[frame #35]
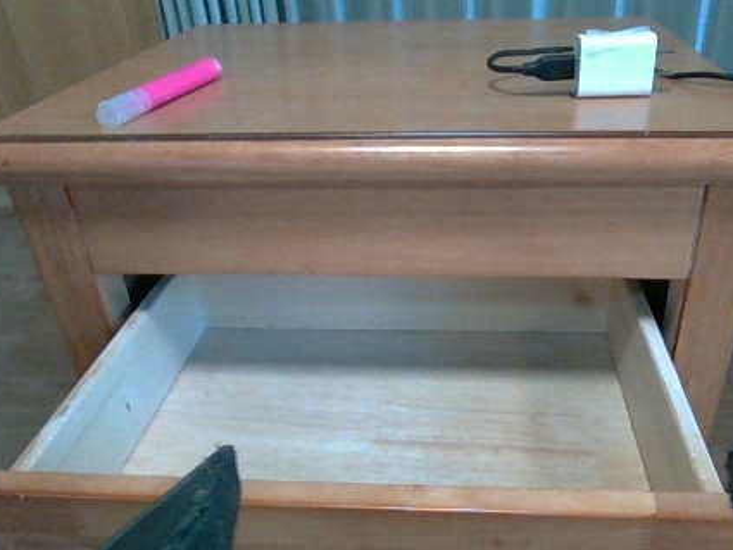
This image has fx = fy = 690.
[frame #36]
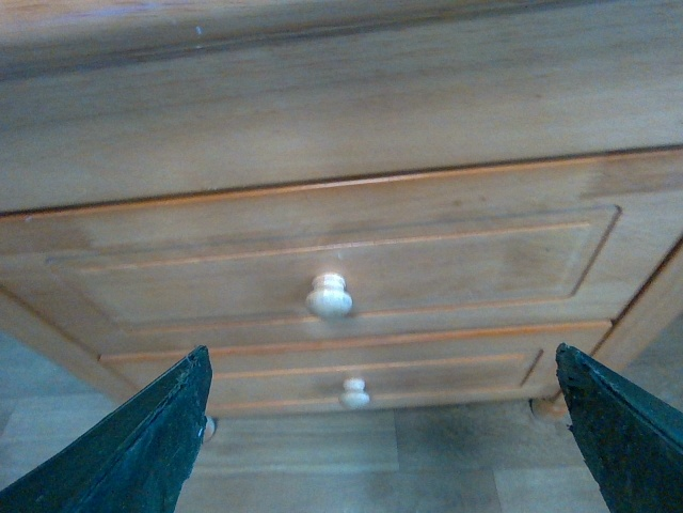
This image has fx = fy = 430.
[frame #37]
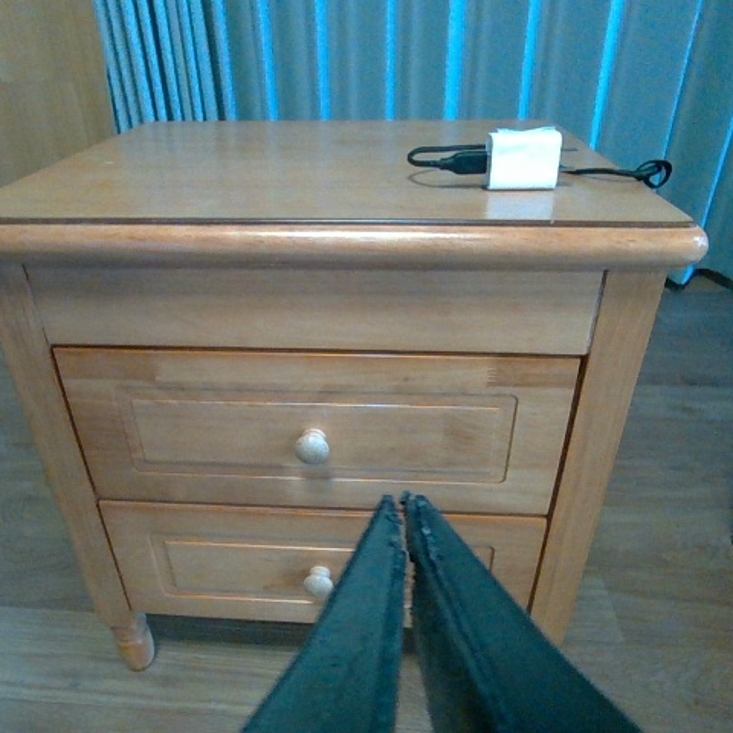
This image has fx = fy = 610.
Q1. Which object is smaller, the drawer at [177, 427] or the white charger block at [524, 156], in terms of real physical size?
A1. The white charger block

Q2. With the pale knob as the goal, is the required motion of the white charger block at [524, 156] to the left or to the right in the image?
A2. Left

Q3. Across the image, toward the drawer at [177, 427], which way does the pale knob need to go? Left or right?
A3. Left

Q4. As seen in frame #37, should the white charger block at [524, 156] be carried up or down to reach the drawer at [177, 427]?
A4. Down

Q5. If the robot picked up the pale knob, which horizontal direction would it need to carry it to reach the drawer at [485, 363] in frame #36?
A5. Right

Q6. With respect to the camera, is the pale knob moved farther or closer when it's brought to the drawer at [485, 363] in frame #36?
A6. Farther

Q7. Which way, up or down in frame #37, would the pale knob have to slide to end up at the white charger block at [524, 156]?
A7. Up

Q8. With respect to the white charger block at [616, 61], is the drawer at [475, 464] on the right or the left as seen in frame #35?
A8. Left

